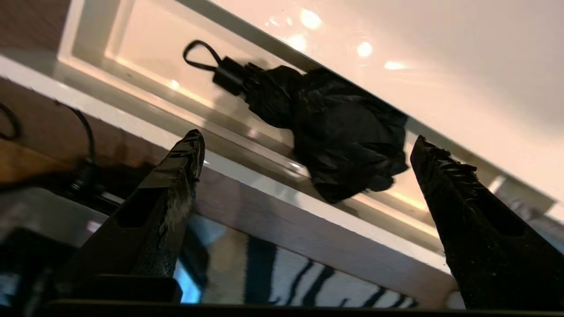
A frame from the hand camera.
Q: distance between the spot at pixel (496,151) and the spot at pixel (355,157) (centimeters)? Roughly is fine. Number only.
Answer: 15
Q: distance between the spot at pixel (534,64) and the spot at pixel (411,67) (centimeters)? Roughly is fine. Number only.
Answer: 13
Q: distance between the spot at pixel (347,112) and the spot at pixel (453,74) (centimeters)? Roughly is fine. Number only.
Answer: 11
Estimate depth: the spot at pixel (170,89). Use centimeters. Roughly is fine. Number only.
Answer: 36
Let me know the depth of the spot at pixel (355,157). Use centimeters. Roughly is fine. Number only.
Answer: 32
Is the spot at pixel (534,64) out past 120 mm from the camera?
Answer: yes
